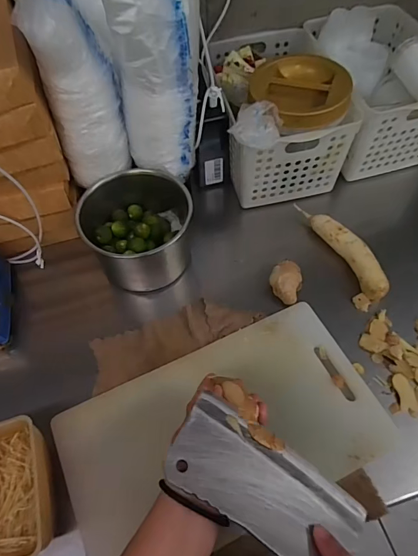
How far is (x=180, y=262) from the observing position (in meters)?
0.587

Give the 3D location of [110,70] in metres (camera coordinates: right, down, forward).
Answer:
(-0.120, -0.251, 0.483)

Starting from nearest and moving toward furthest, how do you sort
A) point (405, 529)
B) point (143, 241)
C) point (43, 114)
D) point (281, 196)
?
point (43, 114), point (143, 241), point (281, 196), point (405, 529)

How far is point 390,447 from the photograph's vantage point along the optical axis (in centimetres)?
42.9

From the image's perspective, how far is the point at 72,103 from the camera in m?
0.462

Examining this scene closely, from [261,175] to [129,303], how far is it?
292 millimetres

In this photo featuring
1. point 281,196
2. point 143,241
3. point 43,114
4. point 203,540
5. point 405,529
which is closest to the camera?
point 203,540

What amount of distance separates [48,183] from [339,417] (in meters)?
0.487

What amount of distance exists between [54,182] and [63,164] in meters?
0.028

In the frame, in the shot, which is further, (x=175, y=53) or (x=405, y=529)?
(x=405, y=529)

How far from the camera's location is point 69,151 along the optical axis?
531 millimetres

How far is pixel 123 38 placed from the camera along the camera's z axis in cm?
43.6

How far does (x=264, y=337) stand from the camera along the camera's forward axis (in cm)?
51.5

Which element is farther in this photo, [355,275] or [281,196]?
[281,196]

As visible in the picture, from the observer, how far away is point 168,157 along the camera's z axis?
54.7cm

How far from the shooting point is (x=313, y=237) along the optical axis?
629mm

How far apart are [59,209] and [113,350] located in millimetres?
220

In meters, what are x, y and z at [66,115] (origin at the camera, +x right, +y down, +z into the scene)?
(-0.174, -0.196, 0.477)

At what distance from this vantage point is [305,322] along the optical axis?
52.5 centimetres

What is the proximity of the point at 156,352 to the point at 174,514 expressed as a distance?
0.250m

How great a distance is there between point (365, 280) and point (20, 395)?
575 mm

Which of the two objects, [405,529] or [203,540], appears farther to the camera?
[405,529]

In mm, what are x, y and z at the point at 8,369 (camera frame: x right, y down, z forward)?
(-328, 151, 613)
